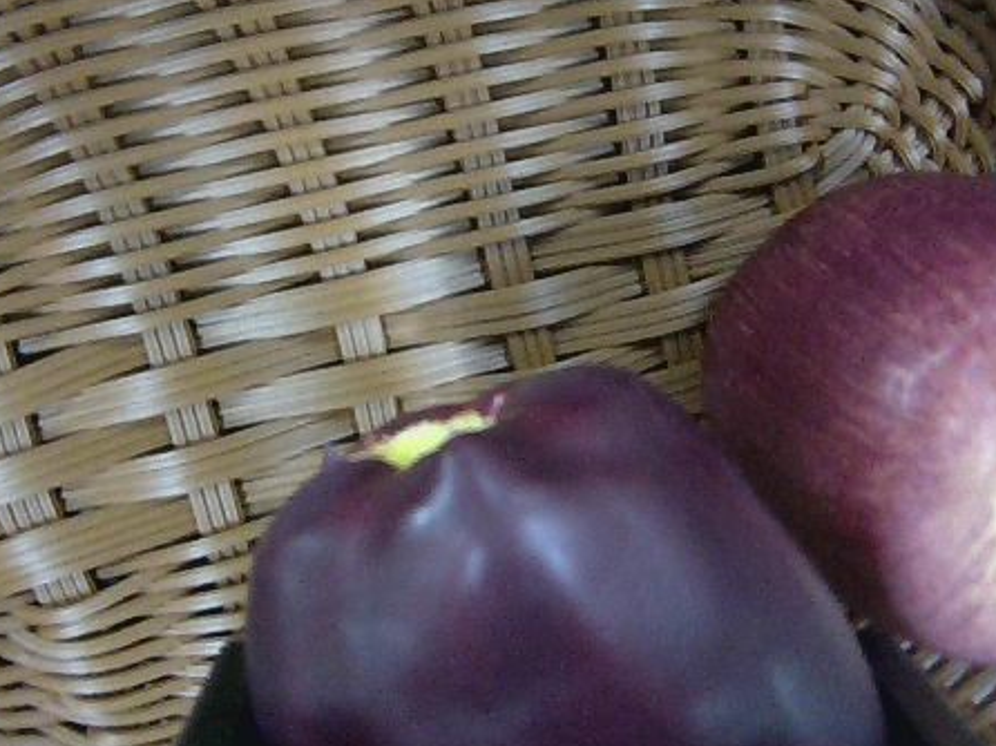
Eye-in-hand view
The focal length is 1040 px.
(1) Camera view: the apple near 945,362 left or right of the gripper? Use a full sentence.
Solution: From the hand's current position, the apple near 945,362 is to the right.
